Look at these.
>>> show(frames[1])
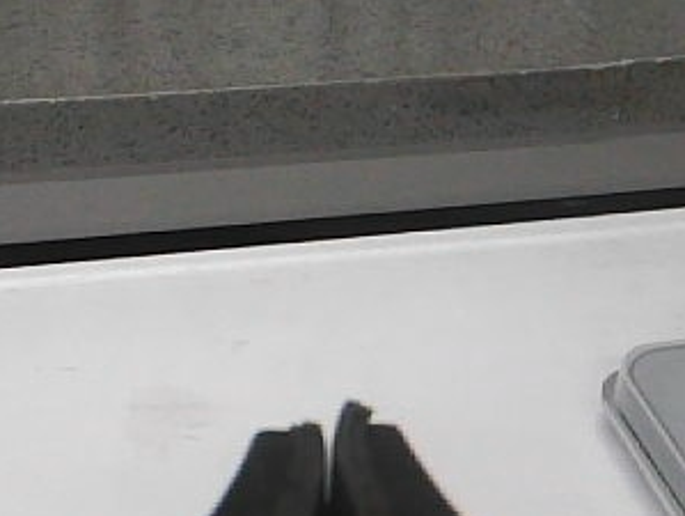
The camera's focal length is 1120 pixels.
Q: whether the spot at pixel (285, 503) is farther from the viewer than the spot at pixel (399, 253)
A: no
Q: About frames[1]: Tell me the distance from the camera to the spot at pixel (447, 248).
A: I'd estimate 60.9 cm.
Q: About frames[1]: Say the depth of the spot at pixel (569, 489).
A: 46.3 cm from the camera.
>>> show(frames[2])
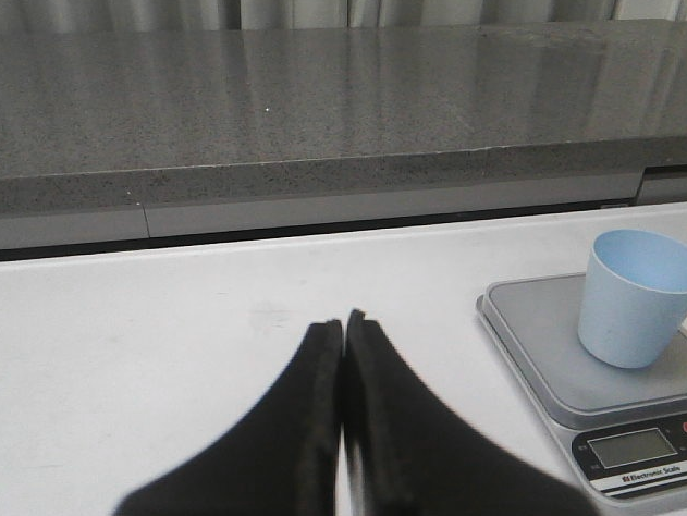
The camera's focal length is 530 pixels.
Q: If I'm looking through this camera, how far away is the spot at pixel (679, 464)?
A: The spot at pixel (679, 464) sits about 35.2 cm away.
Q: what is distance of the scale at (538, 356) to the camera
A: Roughly 40.8 cm.
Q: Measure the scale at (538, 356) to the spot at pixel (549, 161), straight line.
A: My estimate is 28.1 cm.
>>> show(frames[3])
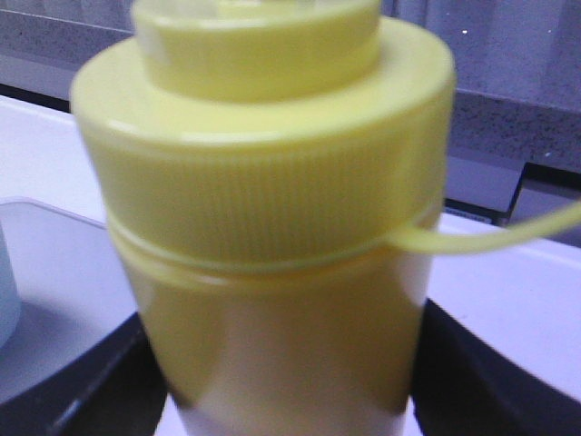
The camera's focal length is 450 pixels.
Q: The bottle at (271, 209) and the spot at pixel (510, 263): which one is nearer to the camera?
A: The bottle at (271, 209) is in front.
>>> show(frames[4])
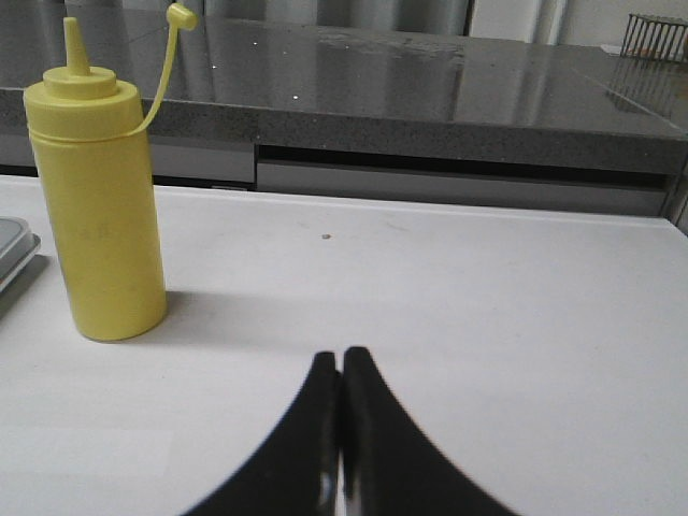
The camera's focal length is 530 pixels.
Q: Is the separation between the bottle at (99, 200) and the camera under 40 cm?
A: yes
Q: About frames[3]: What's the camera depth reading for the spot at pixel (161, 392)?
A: Looks like 7.2 cm.
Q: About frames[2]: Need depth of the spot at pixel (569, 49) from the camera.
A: Approximately 93.6 cm.
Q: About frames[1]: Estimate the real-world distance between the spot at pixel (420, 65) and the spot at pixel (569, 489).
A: Best guess: 23.3 cm.
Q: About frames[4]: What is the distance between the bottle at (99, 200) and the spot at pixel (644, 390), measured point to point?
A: It comes to 36.9 cm.
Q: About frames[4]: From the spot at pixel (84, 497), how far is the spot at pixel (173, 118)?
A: 38.2 cm
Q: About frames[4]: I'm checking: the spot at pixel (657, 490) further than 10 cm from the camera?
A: yes
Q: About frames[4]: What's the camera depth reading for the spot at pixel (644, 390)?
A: Close to 36.0 cm.
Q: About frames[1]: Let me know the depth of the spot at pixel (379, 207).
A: 61.8 cm from the camera.
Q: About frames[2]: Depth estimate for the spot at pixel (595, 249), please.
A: Close to 37.4 cm.
